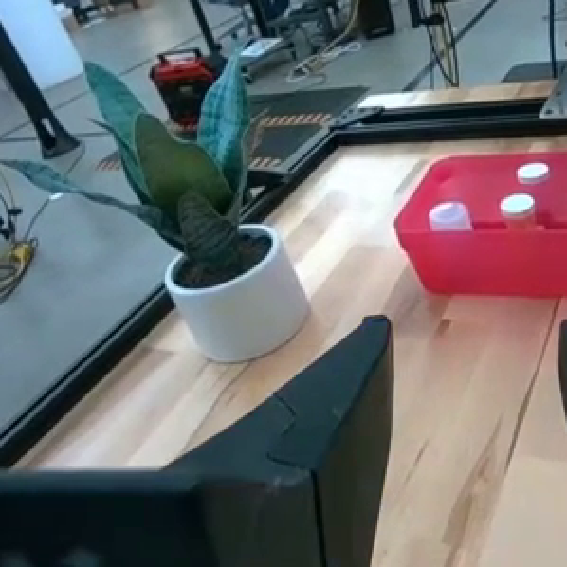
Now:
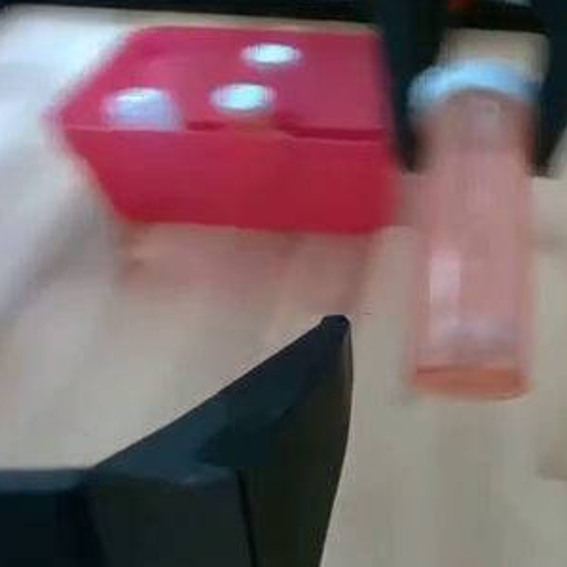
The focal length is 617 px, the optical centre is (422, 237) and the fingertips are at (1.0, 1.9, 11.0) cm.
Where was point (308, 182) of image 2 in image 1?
[566, 262]
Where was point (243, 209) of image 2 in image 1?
[517, 283]
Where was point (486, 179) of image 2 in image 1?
out of view
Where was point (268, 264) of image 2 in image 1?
[538, 323]
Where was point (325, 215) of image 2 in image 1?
out of view
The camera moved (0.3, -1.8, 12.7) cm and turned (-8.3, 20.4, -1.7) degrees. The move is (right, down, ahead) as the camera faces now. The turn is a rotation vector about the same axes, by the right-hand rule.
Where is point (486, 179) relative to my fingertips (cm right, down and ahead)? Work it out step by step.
In image 1: out of view, so can't triangulate
Estimated depth ≈ 11.3 cm
Right of the camera = (x − centre x) × depth / focal length = (486 − 422) × 11.3 / 617 = 1.2 cm
Down from the camera = (y − centre y) × depth / focal length = (179 − 237) × 11.3 / 617 = -1.1 cm
From the fingertips = (right, down, depth) − fingertips = (1.2, -1.1, 11.3) − (1.0, 1.9, 11.0) = (0.2, -3.0, 0.3) cm
Is that point where the fingertips would close? no
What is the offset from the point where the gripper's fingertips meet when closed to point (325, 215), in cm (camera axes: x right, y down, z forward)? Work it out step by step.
In image 1: out of view, so can't triangulate
Estimated depth ≈ 33.2 cm
Right of the camera = (x − centre x) × depth / focal length = (325 − 422) × 33.2 / 617 = -5.2 cm
Down from the camera = (y − centre y) × depth / focal length = (215 − 237) × 33.2 / 617 = -1.2 cm
From the fingertips = (right, down, depth) − fingertips = (-5.2, -1.2, 33.2) − (1.0, 1.9, 11.0) = (-6.2, -3.1, 22.2) cm
Is that point where the fingertips would close? no
